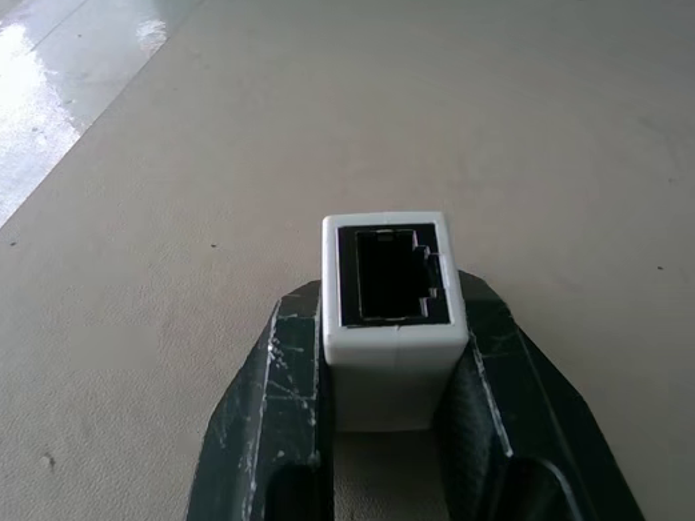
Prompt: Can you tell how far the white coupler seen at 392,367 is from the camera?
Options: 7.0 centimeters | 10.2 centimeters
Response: 7.0 centimeters

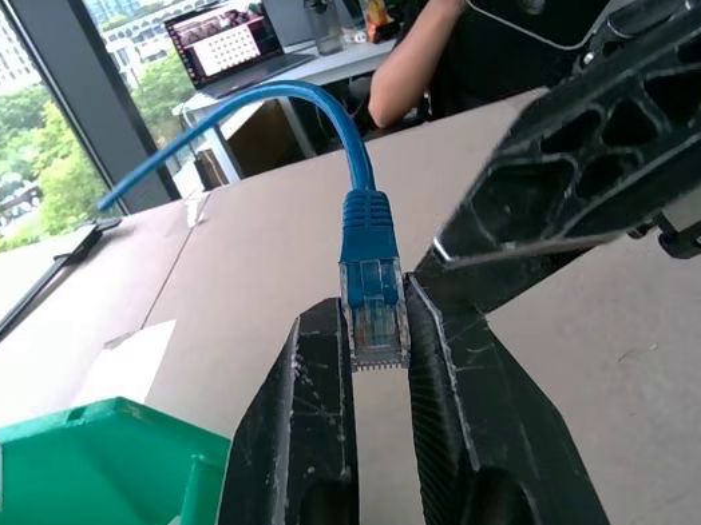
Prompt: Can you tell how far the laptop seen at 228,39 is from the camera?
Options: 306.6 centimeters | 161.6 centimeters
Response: 161.6 centimeters

